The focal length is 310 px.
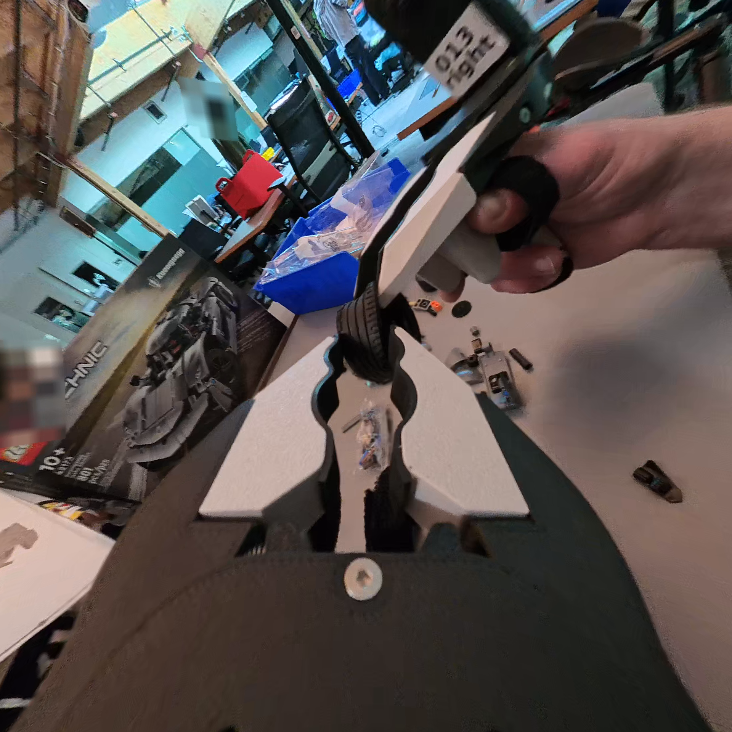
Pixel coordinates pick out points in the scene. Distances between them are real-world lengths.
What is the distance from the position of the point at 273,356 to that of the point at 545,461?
23.64 inches

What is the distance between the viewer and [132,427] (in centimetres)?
45.0

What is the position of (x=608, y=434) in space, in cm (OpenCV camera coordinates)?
(16.7, 4.7, 21.1)

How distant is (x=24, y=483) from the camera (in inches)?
15.05

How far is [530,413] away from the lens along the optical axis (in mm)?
251

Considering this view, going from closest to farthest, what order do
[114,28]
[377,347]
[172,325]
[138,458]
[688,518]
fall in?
[377,347]
[688,518]
[138,458]
[172,325]
[114,28]

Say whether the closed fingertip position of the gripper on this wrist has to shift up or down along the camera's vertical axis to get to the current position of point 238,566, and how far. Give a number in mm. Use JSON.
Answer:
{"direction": "down", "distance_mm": 48}

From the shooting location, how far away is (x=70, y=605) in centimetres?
26.5

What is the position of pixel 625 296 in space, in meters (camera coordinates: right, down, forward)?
(0.214, -0.057, 0.254)

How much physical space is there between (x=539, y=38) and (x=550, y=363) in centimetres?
21.1

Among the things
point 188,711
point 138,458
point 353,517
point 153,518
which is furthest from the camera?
point 138,458

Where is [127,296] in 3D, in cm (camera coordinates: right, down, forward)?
(-35.3, -10.2, 45.5)

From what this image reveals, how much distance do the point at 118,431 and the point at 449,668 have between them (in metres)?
0.541

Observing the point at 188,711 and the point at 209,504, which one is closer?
the point at 188,711

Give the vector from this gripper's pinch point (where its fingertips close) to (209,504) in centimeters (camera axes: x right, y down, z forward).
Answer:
(-3.3, 4.4, -8.8)

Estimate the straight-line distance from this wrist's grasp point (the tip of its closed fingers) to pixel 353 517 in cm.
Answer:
22.4

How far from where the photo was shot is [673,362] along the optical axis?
8.28 inches

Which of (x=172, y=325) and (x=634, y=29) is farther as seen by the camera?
(x=172, y=325)

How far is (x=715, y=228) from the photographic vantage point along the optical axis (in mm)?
170

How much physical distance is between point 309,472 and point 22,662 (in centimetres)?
75.7

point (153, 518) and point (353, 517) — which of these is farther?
point (353, 517)

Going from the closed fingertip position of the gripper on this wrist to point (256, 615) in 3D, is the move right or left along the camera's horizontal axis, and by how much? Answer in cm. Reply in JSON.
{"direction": "left", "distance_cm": 1.6}

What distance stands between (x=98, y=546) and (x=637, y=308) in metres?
0.545

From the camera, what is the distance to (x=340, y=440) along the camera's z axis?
372mm

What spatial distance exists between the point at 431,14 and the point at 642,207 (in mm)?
152

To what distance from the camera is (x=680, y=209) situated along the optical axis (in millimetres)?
167

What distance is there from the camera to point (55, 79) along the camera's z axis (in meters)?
4.006
